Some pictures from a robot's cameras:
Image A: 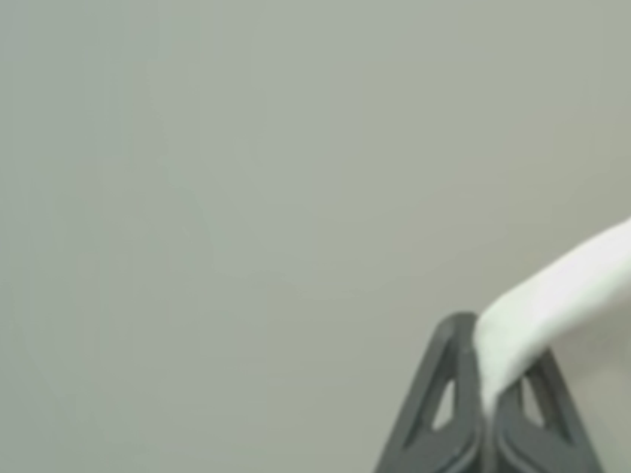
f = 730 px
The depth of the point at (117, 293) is 17 inches.
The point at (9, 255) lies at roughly 17 inches from the camera.
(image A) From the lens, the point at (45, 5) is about 16 inches away.
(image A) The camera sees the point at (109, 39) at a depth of 16 inches.
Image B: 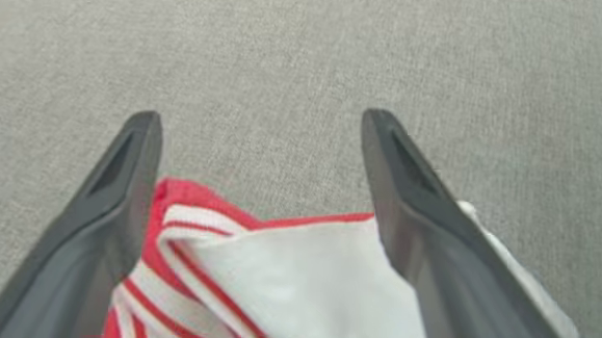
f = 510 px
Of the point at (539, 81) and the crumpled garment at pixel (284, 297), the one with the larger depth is the point at (539, 81).
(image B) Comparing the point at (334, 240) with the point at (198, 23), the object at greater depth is the point at (198, 23).
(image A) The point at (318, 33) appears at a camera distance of 17 inches.
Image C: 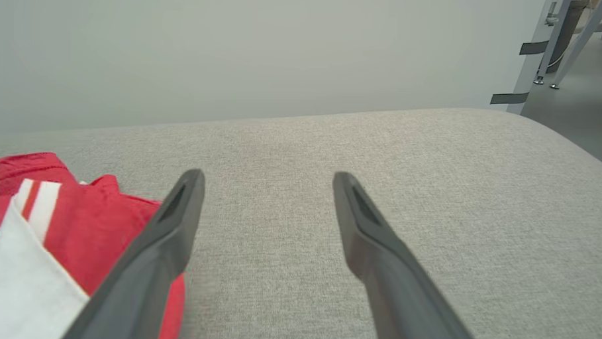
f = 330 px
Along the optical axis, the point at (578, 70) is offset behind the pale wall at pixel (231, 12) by 44 inches.
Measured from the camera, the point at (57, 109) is 24 inches away.
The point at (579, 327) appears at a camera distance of 8 inches.
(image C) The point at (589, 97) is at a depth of 56 inches.
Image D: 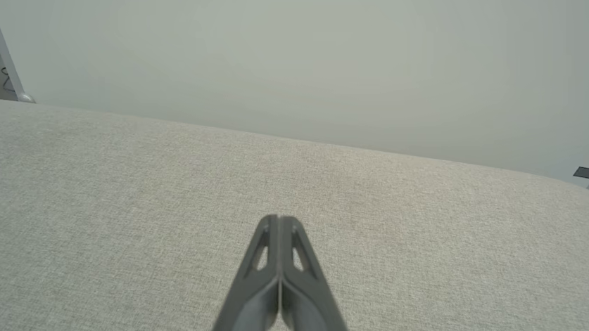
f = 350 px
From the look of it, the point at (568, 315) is 10 inches from the camera.
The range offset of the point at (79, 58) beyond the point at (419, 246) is 15 inches.
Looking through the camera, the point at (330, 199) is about 14 inches away.
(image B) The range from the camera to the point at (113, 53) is 11 inches.
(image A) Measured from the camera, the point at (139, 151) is 16 inches away.
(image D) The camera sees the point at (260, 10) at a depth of 22 inches.
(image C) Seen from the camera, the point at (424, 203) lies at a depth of 11 inches.
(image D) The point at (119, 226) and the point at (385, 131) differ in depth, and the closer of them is the point at (119, 226).
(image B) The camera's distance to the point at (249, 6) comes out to 12 inches.
